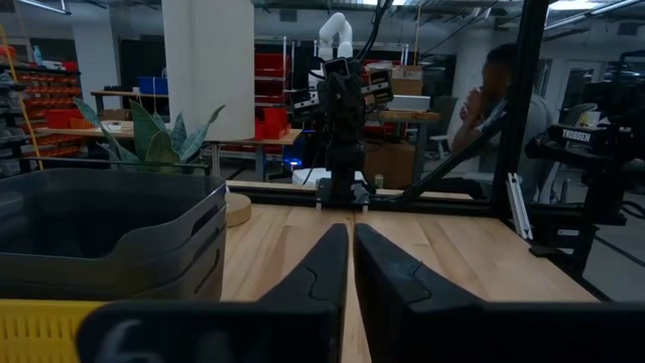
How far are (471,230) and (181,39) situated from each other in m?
0.667

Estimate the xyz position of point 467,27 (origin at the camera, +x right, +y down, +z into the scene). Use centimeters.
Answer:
(183.4, -202.2, 418.0)

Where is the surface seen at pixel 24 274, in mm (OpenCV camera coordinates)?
(-206, 62, 221)

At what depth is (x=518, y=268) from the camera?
544 millimetres

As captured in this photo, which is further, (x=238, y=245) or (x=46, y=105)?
(x=46, y=105)

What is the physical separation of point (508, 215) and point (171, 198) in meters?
0.711

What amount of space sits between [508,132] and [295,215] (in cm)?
50.3

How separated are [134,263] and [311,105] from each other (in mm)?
448

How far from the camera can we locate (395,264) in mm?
75

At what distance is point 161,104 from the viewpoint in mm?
3331

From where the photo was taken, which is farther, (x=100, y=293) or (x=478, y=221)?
(x=478, y=221)

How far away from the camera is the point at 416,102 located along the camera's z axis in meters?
2.189

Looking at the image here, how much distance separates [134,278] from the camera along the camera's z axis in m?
0.227

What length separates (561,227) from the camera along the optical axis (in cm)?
72.8

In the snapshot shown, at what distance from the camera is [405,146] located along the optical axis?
2462 mm

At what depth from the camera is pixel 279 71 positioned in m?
3.628

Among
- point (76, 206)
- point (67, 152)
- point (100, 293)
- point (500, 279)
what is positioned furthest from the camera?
point (67, 152)
